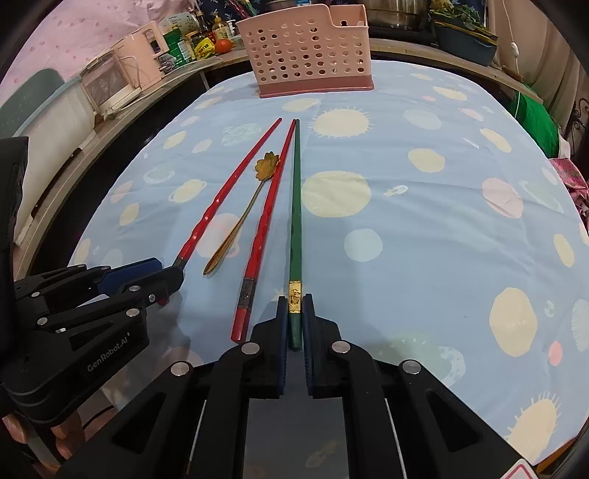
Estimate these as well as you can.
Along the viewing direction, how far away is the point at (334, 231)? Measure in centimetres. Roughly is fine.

15 centimetres

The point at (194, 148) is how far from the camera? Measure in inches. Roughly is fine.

10 inches

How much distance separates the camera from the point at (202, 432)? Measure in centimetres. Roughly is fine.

4 centimetres

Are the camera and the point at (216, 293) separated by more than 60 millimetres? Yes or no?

yes

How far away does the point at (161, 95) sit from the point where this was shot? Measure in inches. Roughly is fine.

15 inches

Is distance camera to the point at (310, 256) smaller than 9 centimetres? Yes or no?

no

